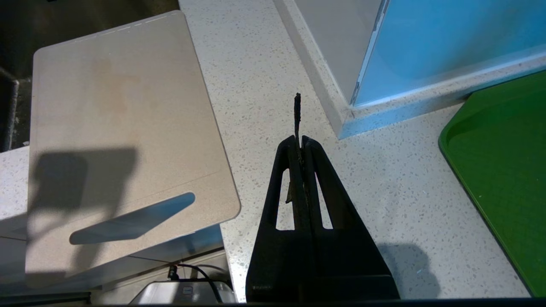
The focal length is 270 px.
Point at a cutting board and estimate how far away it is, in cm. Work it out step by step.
Position in the image: (119, 127)
Endpoints: (29, 170), (215, 117)
Span in pixels = √((215 - 29)² + (170 - 117)²) = 193 px
Physical span ≈ 26.4 cm
Distance from the camera = focal length · physical span / span in pixels = 270 · 26.4 / 193 = 36.9 cm
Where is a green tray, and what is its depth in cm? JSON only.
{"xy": [503, 170], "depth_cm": 33.3}
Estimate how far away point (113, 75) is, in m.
0.434
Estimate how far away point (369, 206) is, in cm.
32.9
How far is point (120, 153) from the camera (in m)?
0.377
